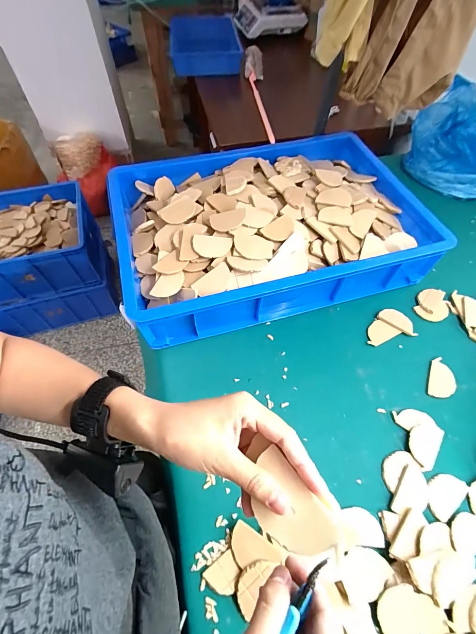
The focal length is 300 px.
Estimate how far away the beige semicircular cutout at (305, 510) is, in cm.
21.2
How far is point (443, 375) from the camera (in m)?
0.544
